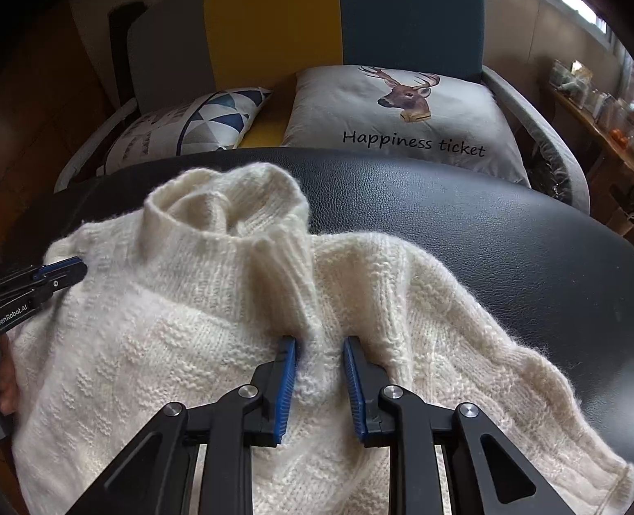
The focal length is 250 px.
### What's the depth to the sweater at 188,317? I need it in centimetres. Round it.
12 centimetres

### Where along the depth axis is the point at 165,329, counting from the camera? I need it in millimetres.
115 millimetres

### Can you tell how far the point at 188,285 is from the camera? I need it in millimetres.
131 millimetres

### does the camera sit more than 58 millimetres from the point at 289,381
Yep

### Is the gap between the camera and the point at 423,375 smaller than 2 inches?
Nope

